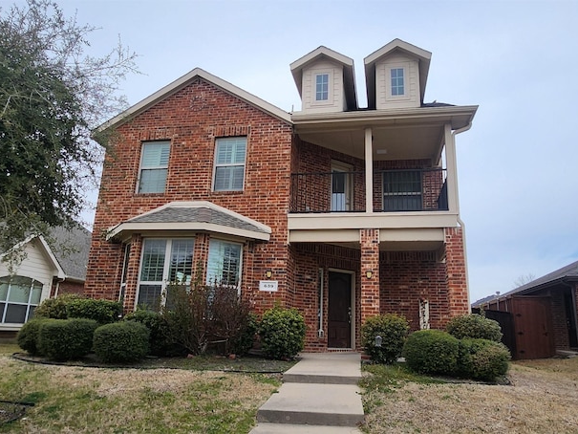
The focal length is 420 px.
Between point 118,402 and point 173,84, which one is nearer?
point 118,402

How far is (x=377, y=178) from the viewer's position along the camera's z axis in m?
13.3

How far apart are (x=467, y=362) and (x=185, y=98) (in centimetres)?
984

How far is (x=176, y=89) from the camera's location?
1237 centimetres

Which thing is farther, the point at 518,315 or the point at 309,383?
the point at 518,315

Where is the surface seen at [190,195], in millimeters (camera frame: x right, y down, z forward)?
(-2653, -581, 11433)

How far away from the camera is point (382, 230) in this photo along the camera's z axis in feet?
34.4

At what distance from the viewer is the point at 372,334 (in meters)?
9.03

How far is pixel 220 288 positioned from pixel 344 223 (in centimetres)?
355

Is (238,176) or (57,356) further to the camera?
(238,176)

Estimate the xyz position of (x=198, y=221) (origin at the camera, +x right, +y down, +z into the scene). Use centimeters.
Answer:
(-209, 10, 977)

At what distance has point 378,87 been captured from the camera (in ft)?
38.6

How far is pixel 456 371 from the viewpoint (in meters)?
7.71

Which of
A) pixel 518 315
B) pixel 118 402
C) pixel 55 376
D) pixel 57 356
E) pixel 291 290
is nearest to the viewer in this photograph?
pixel 118 402

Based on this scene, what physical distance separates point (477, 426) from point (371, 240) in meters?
5.67

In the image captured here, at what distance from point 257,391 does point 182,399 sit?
1103mm

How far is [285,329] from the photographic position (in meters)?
9.13

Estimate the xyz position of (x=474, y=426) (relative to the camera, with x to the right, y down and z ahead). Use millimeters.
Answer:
(2208, 2498, 5076)

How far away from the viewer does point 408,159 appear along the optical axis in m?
13.4

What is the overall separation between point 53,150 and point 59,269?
42.4 feet

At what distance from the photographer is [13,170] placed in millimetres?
5259

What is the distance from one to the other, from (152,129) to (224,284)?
17.2 ft

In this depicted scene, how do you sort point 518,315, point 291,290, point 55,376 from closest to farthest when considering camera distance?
1. point 55,376
2. point 291,290
3. point 518,315
